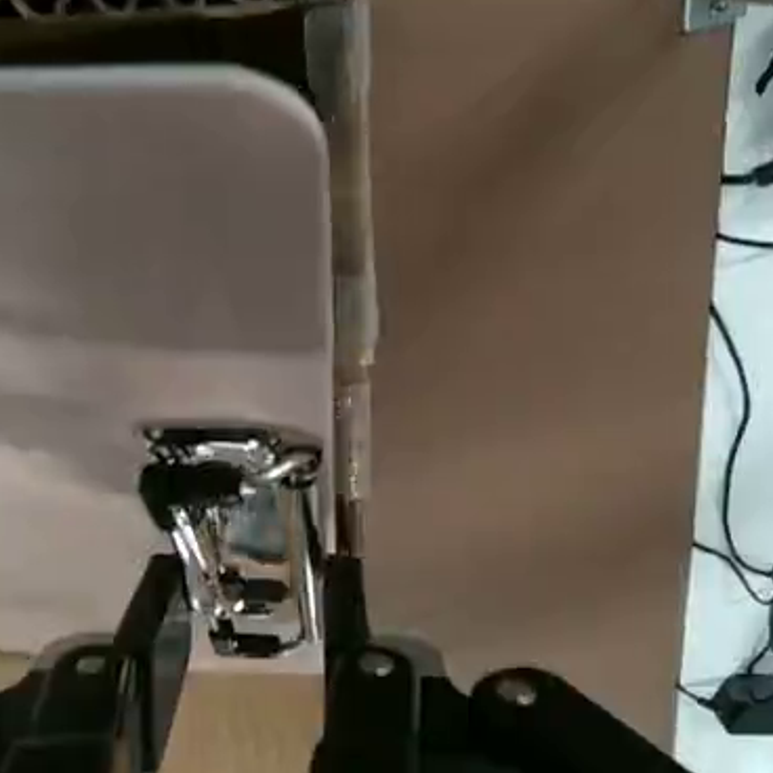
How far across, left or right, is the metal clip at (x=230, y=490) from the jaws? (in meters) Tell me briefly. -> Close to 0.003 m left.
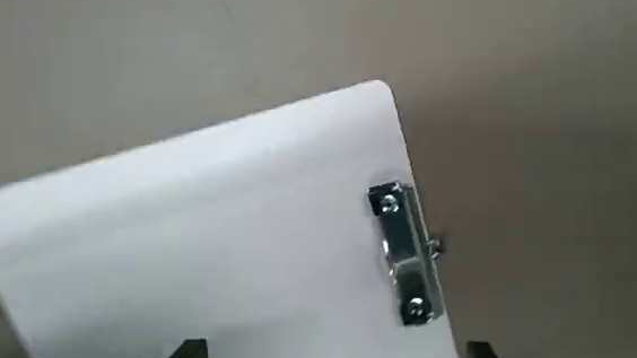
How far across, left or right, is the metal clip from the jaws? (in meters) Tell me briefly. -> Close to 0.037 m right.
